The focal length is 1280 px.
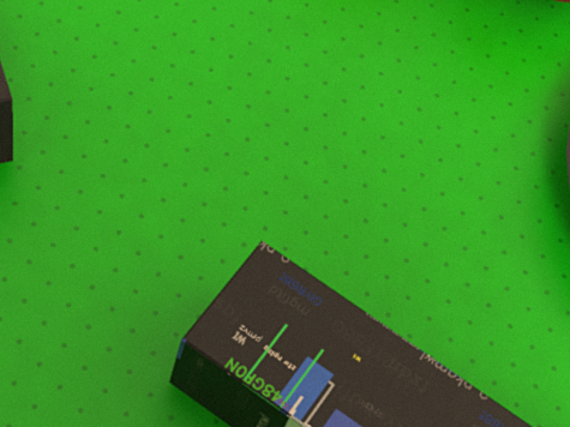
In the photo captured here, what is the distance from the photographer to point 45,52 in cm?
50.2

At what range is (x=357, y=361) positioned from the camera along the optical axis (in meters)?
0.42

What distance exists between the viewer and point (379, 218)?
0.49m

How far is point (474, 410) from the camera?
418 mm

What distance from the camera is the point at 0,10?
508mm

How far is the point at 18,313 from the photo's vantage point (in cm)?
44.7

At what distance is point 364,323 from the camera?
0.43 metres

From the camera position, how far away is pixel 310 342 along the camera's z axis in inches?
16.50

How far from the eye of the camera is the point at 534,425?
0.46m
